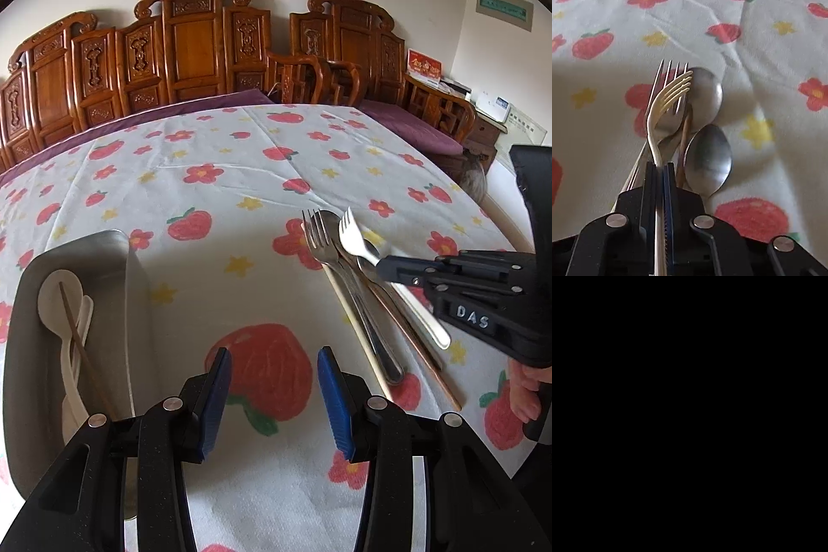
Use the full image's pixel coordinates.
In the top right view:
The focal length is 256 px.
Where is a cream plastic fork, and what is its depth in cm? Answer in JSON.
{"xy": [666, 97], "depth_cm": 17.7}
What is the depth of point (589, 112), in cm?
20.7
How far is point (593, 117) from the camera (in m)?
0.204
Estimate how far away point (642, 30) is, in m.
0.268
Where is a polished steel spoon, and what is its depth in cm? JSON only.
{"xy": [708, 156], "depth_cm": 15.6}
